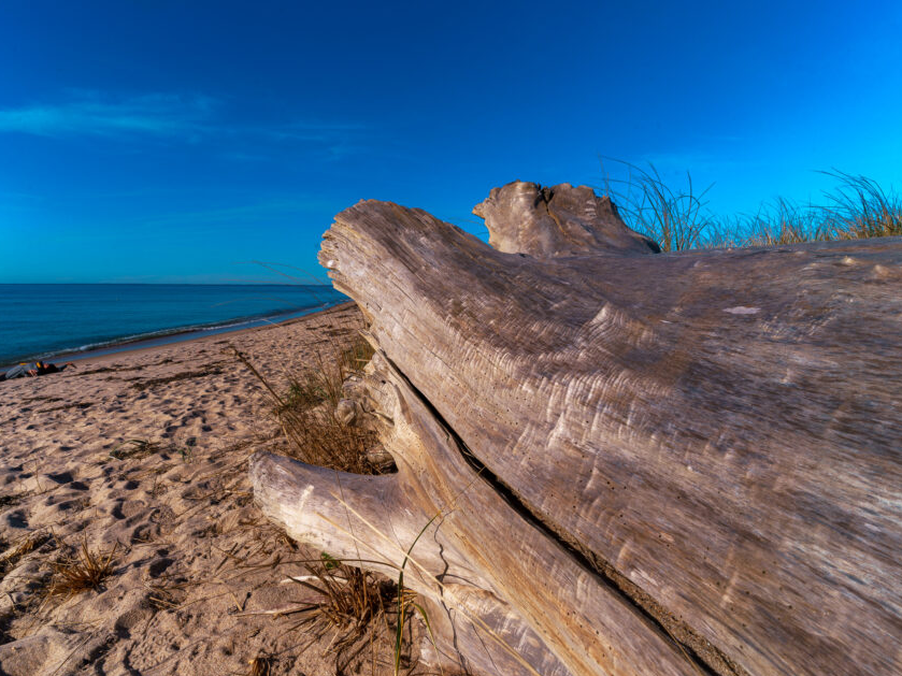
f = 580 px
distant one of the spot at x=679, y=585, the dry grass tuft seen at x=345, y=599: The dry grass tuft seen at x=345, y=599.
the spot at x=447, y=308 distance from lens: 5.1 feet.
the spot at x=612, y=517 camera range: 4.0 feet.
